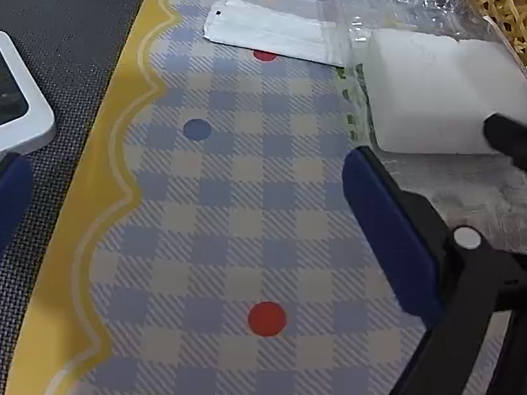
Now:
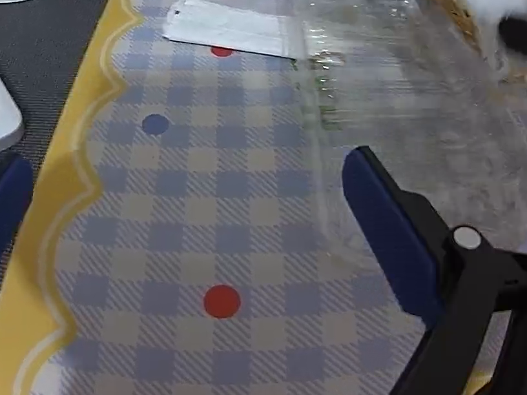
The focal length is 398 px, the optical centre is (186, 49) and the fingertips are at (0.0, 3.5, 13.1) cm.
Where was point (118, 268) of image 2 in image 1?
[158, 281]
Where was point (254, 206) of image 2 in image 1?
[300, 218]
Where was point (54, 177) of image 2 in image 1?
[89, 181]
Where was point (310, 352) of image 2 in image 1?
[355, 371]
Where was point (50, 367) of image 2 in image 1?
[81, 386]
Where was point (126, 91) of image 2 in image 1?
[166, 93]
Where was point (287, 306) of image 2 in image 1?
[334, 324]
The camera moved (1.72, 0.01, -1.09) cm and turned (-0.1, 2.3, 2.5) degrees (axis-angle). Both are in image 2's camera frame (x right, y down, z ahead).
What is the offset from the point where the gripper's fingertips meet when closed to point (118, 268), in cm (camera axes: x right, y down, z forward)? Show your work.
In image 1: (158, 281)
Lens distortion: too large to triangulate
Estimated depth ≈ 15.6 cm
Right of the camera ≈ -3.0 cm
Down from the camera ≈ 9.7 cm
From the fingertips = (right, down, depth) - fingertips = (-3.0, 9.7, 15.6) - (0.0, 3.5, 13.1) = (-3.0, 6.2, 2.5) cm
Between the fingers? no
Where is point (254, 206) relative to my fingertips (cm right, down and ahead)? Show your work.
In image 1: (300, 218)
Lens distortion: too large to triangulate
Estimated depth ≈ 17.8 cm
Right of the camera ≈ 3.3 cm
Down from the camera ≈ 7.5 cm
From the fingertips = (right, down, depth) - fingertips = (3.3, 7.5, 17.8) - (0.0, 3.5, 13.1) = (3.3, 4.0, 4.7) cm
Between the fingers? no
